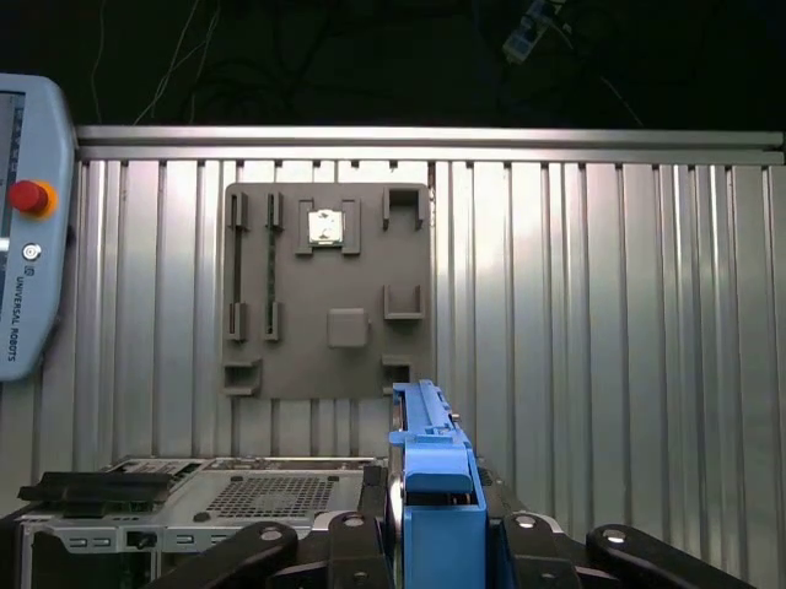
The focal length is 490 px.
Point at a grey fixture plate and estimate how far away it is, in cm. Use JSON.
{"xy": [327, 287], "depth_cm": 48.7}
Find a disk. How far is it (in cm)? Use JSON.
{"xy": [432, 492], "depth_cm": 12.9}
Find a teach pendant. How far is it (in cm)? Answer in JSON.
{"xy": [25, 247], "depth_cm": 45.5}
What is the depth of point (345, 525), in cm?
11.1
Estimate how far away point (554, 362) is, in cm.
50.0
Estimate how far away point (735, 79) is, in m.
1.40
